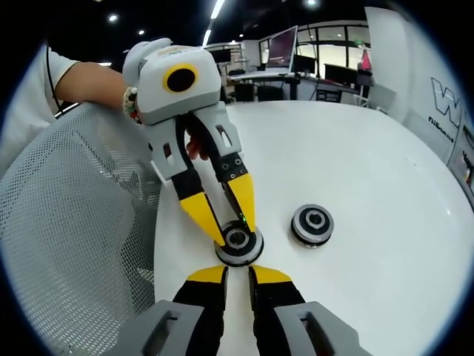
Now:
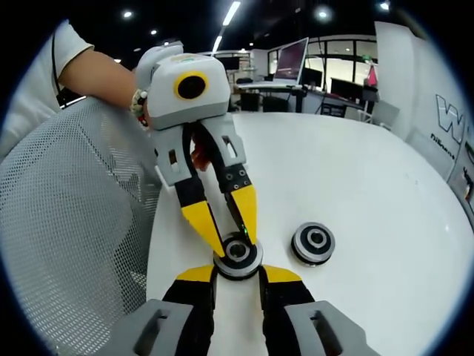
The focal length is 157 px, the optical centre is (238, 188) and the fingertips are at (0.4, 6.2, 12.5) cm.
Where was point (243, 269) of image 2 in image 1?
[243, 256]
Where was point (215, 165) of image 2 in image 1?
[210, 155]
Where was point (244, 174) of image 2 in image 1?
[239, 163]
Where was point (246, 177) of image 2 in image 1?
[242, 166]
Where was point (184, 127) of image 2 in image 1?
[177, 120]
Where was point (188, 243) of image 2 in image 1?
[190, 235]
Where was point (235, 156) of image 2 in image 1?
[230, 145]
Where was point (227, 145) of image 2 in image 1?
[222, 134]
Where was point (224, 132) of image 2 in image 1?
[217, 121]
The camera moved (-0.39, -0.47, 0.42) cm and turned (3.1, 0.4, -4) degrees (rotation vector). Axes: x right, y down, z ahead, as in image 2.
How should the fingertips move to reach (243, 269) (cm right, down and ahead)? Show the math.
Same point in image 1: (243, 256)
Lens distortion: small
Without the rotation = (243, 256) rotated by (-3.1, -0.4, 4) degrees = (237, 266)
Shift in x = 237 - 243 = -6 px, too small to triangulate
Depth by eye ≈ 11.2 cm
Right of the camera ≈ 0.4 cm
Down from the camera ≈ 6.3 cm
Offset = (right, down, depth) - fingertips = (0.4, 6.3, 11.2) - (0.4, 6.2, 12.5) = (0.0, 0.1, -1.3) cm
Between the fingers? yes
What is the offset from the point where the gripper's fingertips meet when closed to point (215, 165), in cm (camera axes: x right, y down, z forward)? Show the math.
Same point in image 1: (210, 155)
Lens distortion: small
Without the rotation = (210, 155) rotated by (-3.1, -0.4, 4) degrees = (211, 162)
Shift in x = 211 - 215 = -4 px, too small to triangulate
Depth by eye ≈ 14.2 cm
Right of the camera ≈ -2.2 cm
Down from the camera ≈ -2.2 cm
Offset = (right, down, depth) - fingertips = (-2.2, -2.2, 14.2) - (0.4, 6.2, 12.5) = (-2.6, -8.4, 1.7) cm
Between the fingers? no
